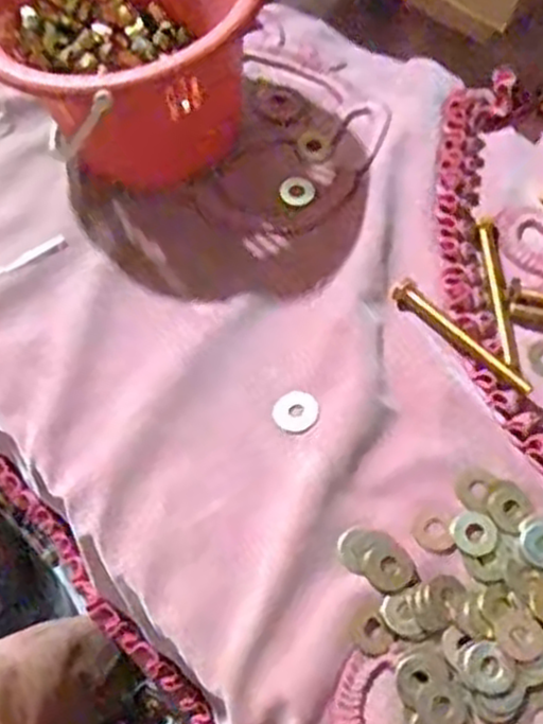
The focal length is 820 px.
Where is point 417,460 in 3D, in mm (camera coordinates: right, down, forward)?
(83, 56, 462)

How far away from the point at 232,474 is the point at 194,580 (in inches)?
2.55

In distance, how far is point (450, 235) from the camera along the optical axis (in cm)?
52.6

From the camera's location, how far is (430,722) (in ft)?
1.302

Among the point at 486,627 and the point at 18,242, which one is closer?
the point at 486,627

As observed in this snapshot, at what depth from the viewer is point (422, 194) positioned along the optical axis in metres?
0.547

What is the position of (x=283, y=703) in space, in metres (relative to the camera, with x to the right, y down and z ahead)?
(0.006, 0.171, 0.406)

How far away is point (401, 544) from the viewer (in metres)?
0.440

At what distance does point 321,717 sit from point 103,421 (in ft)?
0.686

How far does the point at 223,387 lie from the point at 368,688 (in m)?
0.192

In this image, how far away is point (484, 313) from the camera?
0.502 metres

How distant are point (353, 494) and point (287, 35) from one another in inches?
14.90

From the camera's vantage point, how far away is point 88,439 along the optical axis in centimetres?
48.7

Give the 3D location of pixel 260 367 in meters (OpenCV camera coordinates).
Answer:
(-0.007, 0.003, 0.501)

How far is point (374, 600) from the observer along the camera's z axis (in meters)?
0.426

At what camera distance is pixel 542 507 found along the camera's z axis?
44.3 centimetres

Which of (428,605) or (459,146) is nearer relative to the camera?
(428,605)

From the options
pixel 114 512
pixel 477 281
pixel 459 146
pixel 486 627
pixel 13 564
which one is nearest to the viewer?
pixel 486 627

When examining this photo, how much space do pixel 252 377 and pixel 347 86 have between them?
251mm

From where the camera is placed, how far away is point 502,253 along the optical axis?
0.527 metres

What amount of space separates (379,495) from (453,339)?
0.111 m

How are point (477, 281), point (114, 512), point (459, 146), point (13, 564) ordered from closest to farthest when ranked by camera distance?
1. point (114, 512)
2. point (477, 281)
3. point (459, 146)
4. point (13, 564)

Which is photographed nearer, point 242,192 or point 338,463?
point 338,463
